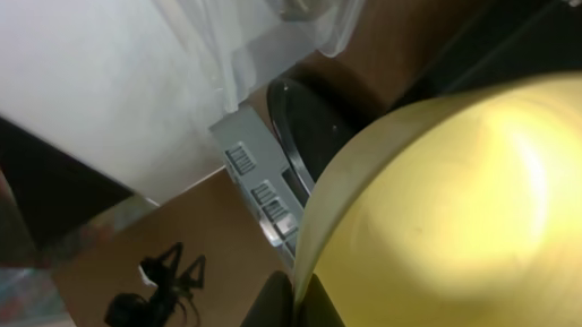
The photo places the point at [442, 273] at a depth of 13.8 centimetres.
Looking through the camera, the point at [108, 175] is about 92.0 centimetres away.
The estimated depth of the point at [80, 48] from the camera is 54.5 centimetres.
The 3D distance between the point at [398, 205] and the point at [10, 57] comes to 57.0 centimetres.
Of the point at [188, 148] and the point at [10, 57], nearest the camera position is the point at [10, 57].
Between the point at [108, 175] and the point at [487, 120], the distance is 95.4 centimetres.
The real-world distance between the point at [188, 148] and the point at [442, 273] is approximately 98.1 centimetres.
